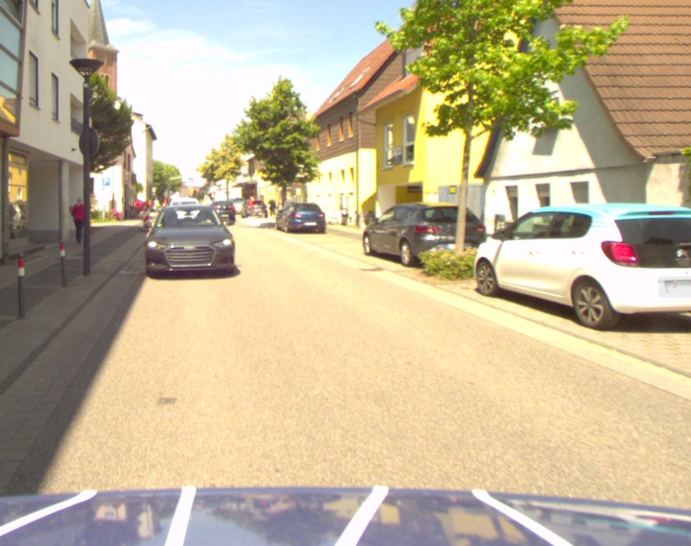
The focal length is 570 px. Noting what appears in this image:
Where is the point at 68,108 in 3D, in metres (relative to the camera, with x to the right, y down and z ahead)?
(-9.70, -5.69, 17.75)

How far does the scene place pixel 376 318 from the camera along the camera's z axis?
8273 mm

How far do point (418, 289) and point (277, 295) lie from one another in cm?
287

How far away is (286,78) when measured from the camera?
2853 cm

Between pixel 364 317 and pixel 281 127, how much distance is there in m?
21.5

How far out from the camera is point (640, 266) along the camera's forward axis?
7440 millimetres

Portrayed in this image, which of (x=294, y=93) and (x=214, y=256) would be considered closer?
(x=214, y=256)

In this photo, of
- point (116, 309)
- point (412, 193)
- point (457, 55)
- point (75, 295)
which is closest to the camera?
point (116, 309)

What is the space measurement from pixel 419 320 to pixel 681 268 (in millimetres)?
2841

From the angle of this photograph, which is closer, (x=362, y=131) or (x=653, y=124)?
(x=653, y=124)

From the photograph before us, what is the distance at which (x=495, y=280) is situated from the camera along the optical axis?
9.67m

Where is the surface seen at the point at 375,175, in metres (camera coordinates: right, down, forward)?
(1.16, -4.98, 29.94)

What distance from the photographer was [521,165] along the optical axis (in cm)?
1719

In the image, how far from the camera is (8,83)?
10684mm

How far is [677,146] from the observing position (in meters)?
13.3

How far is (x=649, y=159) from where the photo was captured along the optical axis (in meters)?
12.8

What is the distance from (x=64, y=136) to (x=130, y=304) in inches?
455

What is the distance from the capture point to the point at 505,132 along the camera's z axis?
489 inches

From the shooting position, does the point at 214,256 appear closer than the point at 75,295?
No

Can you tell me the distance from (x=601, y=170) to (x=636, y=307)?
25.8 feet

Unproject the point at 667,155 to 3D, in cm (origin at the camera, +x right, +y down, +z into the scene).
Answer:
(589, -237, 1294)

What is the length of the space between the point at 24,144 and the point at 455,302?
10.7m

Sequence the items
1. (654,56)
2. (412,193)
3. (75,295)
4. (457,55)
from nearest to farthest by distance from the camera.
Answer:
(75,295) < (457,55) < (654,56) < (412,193)
